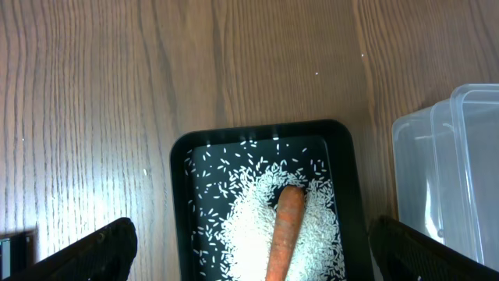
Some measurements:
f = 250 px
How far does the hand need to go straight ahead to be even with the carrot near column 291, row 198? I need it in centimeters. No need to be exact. 14 cm
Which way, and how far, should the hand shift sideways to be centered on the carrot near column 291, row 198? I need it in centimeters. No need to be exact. right 4 cm
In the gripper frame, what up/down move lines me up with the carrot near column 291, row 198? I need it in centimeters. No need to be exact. down 10 cm
